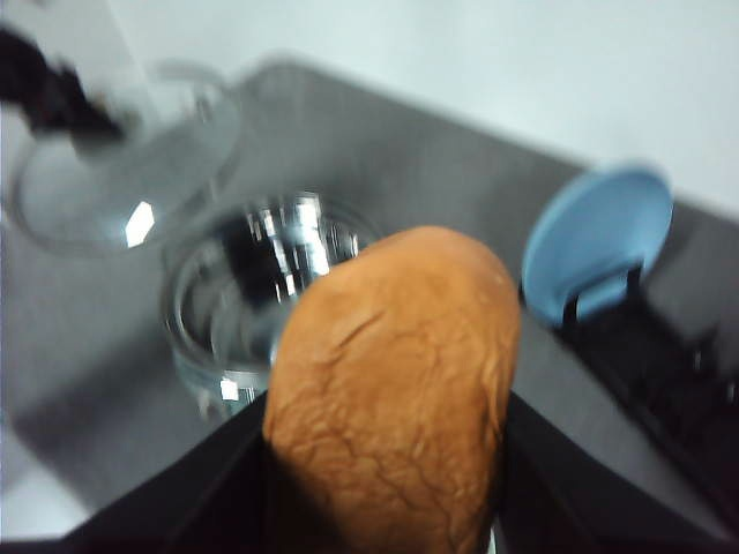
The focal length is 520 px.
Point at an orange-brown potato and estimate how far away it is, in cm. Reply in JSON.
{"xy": [393, 369], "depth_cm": 8.5}
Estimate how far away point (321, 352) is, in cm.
8.6
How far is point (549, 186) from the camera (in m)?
0.786
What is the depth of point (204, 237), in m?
0.587
